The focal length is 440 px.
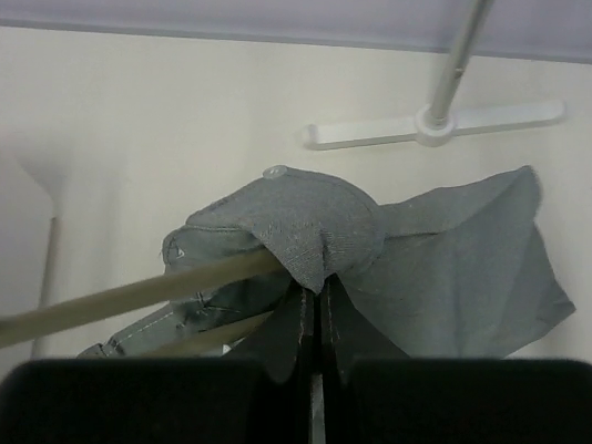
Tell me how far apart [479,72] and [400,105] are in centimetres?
13.9

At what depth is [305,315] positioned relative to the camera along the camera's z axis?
10.3 cm

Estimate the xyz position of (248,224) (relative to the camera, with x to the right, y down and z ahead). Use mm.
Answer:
(-14, 1, 134)

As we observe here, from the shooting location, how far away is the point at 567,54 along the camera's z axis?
0.654m

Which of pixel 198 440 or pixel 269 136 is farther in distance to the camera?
pixel 269 136

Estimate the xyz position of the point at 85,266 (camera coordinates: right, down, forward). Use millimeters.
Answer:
(-278, 59, 589)

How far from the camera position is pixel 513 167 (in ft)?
1.908

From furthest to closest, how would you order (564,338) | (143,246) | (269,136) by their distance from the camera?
(269,136) → (143,246) → (564,338)

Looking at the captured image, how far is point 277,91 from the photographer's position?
673 mm

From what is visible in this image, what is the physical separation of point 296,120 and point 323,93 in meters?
0.062

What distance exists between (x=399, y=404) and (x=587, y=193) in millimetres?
653

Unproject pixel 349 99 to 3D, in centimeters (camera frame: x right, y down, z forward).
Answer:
(8.2, -18.6, 65.4)

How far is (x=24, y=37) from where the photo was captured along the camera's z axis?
30.51 inches

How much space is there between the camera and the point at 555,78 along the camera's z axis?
635 mm

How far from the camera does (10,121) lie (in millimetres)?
703

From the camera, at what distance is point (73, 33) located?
0.768 m

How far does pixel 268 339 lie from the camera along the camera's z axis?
3.48 inches

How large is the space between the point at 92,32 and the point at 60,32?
5.7 cm

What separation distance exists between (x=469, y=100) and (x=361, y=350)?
638mm

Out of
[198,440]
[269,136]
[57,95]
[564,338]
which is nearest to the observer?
[198,440]

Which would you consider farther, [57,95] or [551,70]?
[57,95]

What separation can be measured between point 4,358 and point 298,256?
0.484 m

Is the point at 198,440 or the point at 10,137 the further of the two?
the point at 10,137
